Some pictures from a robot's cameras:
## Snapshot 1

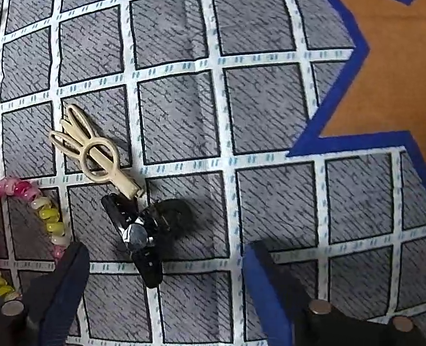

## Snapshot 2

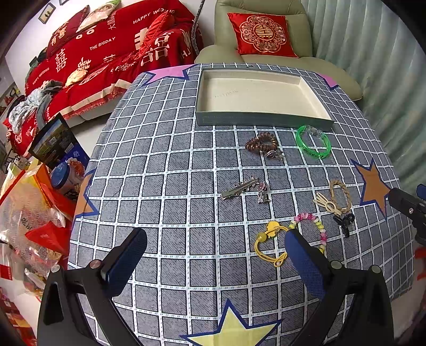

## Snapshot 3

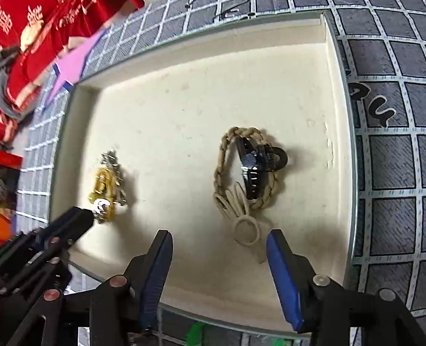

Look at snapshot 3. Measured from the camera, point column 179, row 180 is 0.187 m away.
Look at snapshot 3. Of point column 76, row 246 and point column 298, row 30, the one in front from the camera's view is point column 298, row 30.
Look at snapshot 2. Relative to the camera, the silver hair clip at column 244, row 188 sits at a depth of 0.236 m.
